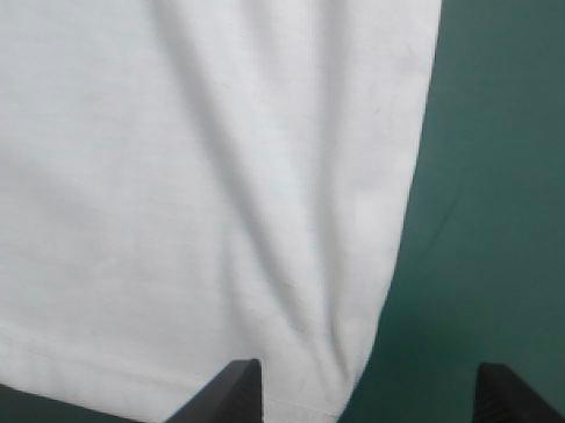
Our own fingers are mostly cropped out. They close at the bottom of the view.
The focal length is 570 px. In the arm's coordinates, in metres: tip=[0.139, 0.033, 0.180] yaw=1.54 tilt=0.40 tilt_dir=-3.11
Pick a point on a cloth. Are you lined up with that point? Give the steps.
Cloth: at (204, 159)
Where the gripper would land: (370, 345)
Error right in the picture ≈ -0.066 m
Error up in the picture ≈ 0.070 m
Picture right, in the arm's axes = (cos(yaw), sin(yaw)) = (cos(1.54), sin(1.54)) = (0.031, 1.000)
Picture up, in the arm's axes = (-sin(yaw), cos(yaw)) = (-1.000, 0.031)
Move = error right * picture right + error up * picture up = -0.066 * (0.031, 1.000) + 0.070 * (-1.000, 0.031) = (-0.072, -0.064) m
New position = tip + move = (0.139, 0.033) + (-0.072, -0.064) = (0.067, -0.031) m
Length of the move = sqrt((-0.072)^2 + (-0.064)^2) = 0.096 m
Lined up (within 0.02 m)? 0.096 >= 0.02, so no
